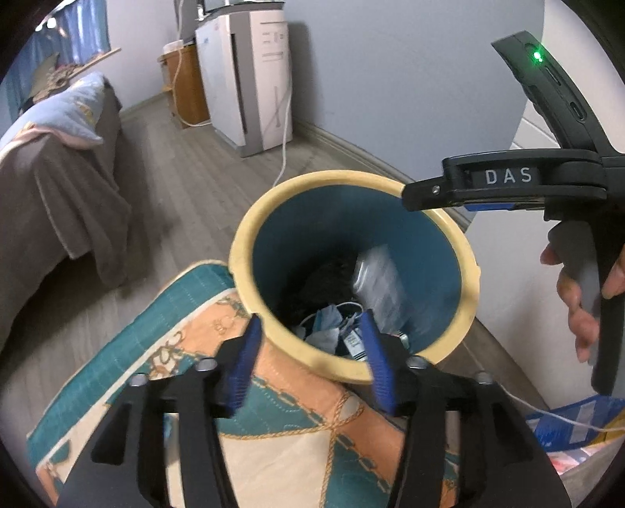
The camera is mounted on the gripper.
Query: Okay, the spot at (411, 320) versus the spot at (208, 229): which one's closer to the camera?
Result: The spot at (411, 320)
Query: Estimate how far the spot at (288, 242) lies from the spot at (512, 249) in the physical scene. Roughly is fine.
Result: 0.38m
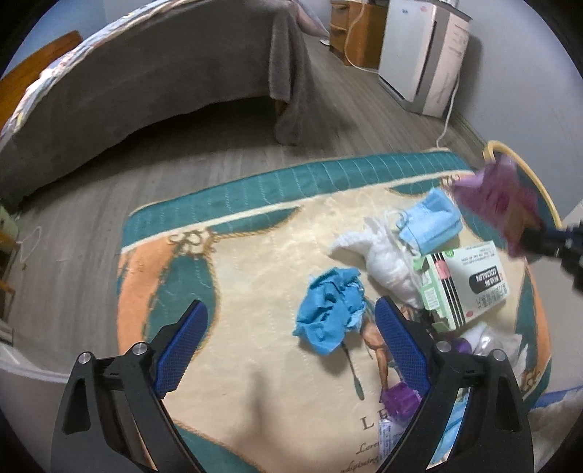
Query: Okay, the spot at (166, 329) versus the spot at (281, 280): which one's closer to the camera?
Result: The spot at (166, 329)
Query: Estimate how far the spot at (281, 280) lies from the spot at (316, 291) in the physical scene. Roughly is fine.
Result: 0.05m
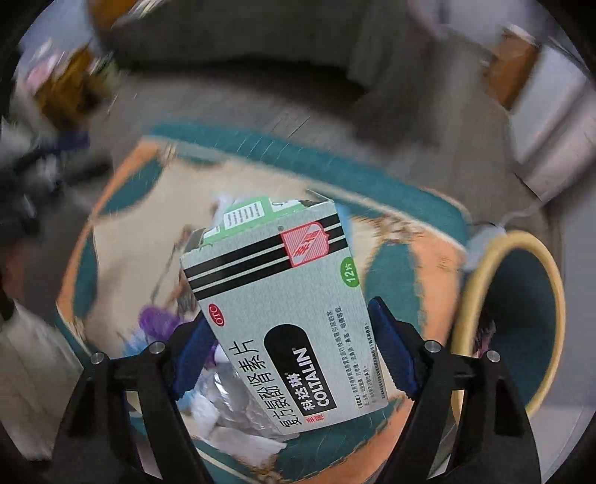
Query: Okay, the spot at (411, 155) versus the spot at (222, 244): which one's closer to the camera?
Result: The spot at (222, 244)
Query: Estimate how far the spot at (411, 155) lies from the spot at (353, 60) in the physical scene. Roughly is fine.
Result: 0.30m
